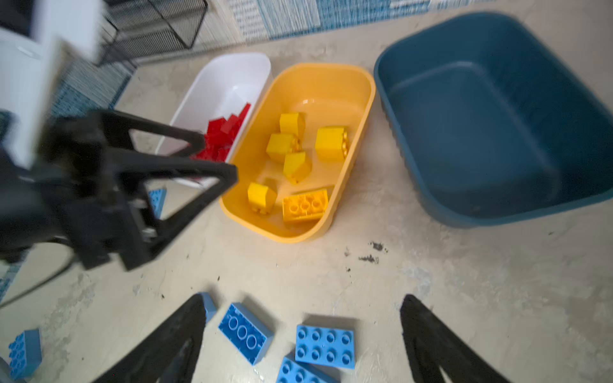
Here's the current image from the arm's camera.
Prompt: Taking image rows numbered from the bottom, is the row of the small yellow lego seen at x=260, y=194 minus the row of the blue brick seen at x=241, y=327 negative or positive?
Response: Positive

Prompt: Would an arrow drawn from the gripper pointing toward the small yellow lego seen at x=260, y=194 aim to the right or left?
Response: Left

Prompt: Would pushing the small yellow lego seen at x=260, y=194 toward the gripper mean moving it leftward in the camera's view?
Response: No

